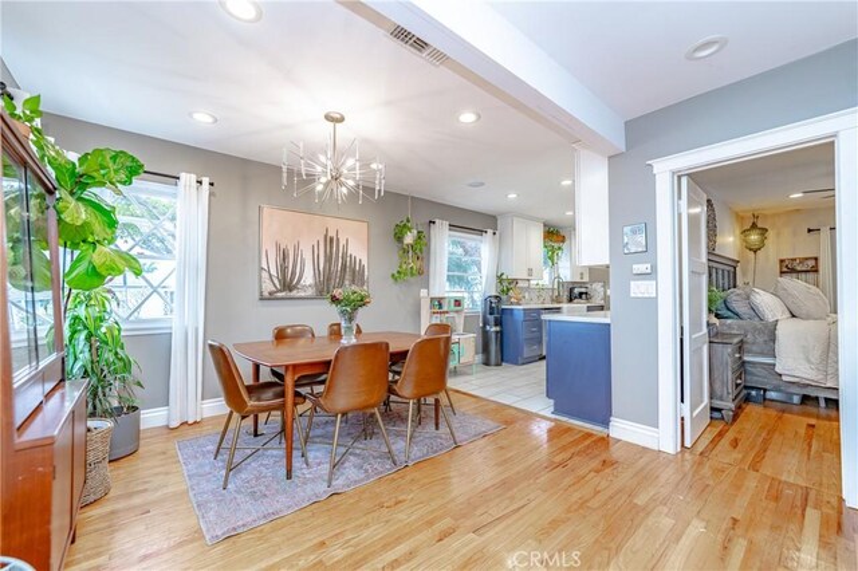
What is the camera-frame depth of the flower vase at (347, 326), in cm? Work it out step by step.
Opposite edges: (347, 308), (350, 344)
Physical span across the view ≈ 28.6 cm
Apparent span = √((350 − 347)² + (344 − 308)²) = 36 px
Focal length ≈ 370 px
Depth = focal length × physical span / apparent span = 370 × 28.6 / 36 = 293.9 cm
